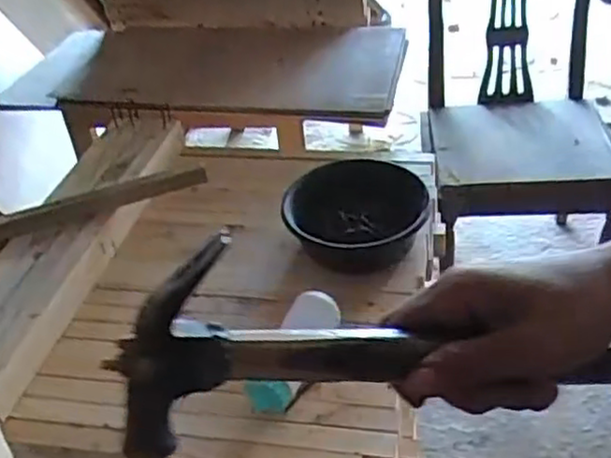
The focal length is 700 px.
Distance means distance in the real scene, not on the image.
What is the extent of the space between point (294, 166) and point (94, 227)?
422 millimetres

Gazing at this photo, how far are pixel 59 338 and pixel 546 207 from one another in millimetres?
1221

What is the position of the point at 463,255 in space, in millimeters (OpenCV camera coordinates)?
(514, 87, 2239)

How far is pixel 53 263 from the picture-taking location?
1159mm

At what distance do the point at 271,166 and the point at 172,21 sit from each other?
94.1 centimetres

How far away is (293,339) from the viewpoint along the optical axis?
32.5 cm

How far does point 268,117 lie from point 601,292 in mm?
1274

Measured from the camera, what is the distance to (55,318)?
1130 mm

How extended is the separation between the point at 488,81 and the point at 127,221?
1.211m

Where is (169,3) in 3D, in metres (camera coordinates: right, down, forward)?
(-0.406, -0.680, 2.122)

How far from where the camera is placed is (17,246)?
1.225 m

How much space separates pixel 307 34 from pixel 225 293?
114.0 centimetres

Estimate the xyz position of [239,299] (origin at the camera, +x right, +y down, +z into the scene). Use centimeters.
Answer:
(-10.7, 11.4, 114.8)

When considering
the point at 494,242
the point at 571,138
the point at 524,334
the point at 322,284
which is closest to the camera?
the point at 524,334

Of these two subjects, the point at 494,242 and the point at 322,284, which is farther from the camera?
the point at 494,242

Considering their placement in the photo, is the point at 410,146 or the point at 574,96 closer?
the point at 574,96

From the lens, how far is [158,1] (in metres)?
2.139

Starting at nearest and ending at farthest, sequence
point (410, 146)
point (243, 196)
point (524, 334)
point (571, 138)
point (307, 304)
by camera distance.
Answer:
point (524, 334)
point (307, 304)
point (243, 196)
point (571, 138)
point (410, 146)

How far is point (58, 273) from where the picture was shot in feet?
3.799

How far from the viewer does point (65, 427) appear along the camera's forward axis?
3.264 feet

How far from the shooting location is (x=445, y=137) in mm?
1892

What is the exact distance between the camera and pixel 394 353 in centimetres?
33.2

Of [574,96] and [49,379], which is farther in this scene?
[574,96]
